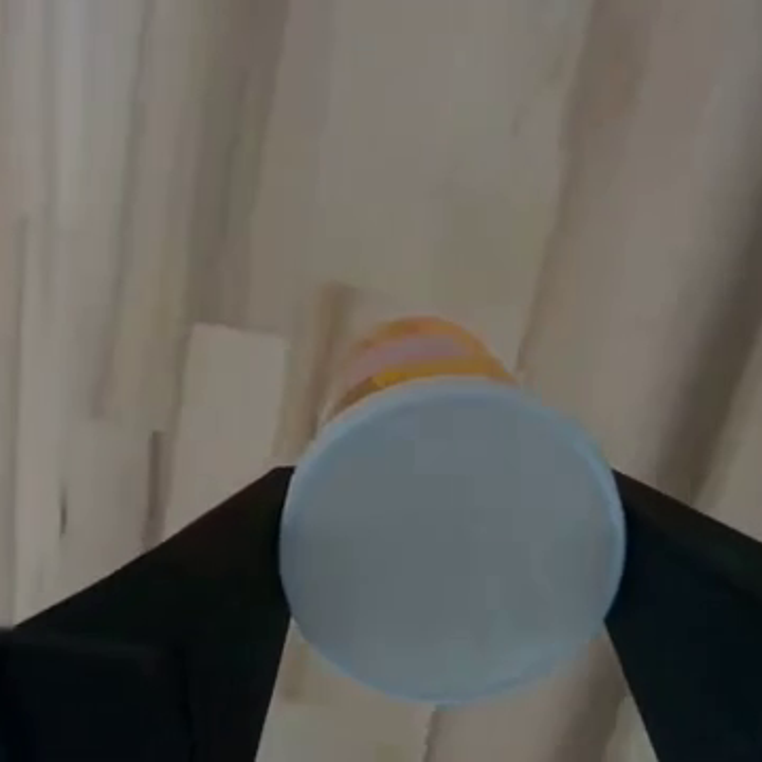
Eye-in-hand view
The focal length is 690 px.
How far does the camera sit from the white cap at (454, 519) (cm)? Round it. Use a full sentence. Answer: The distance between the lens and the white cap at (454, 519) is 9 cm.
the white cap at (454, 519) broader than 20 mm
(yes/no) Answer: Yes
